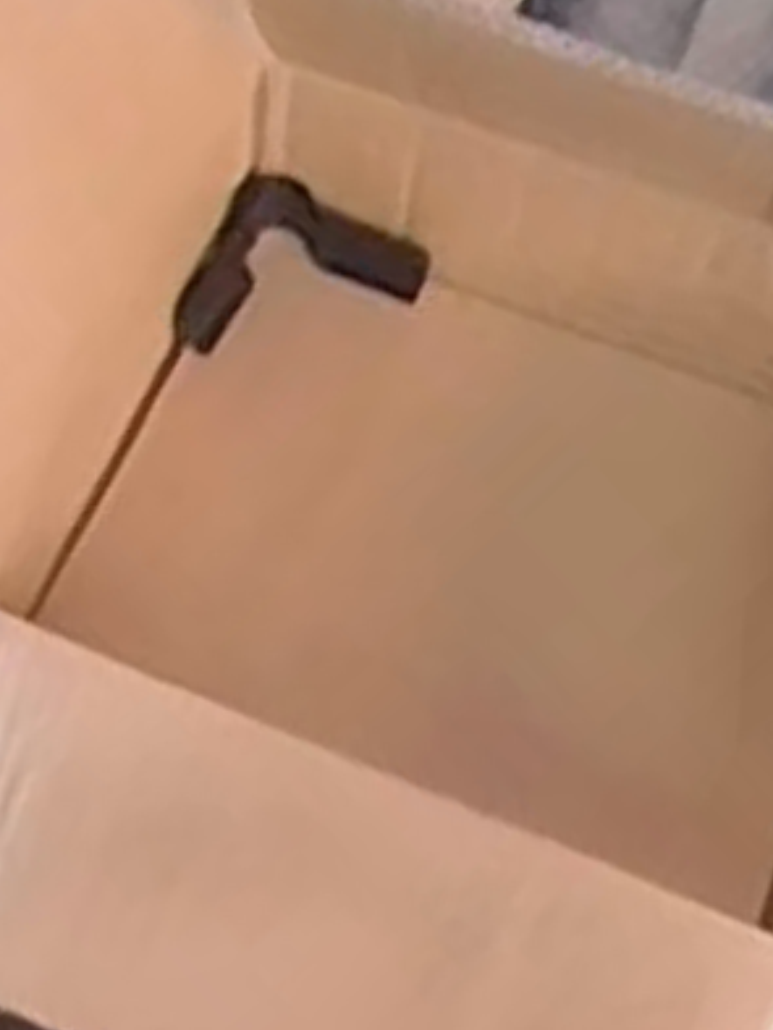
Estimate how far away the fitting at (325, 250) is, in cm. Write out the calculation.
Endpoints: (189, 276), (430, 276)
Real span ≈ 9.9 cm
Span in pixels = 430 − 189 = 241 px
Focal length ≈ 2000 px
Depth = focal length × real span ÷ span in pixels = 2000 × 9.9 ÷ 241 = 82.2 cm
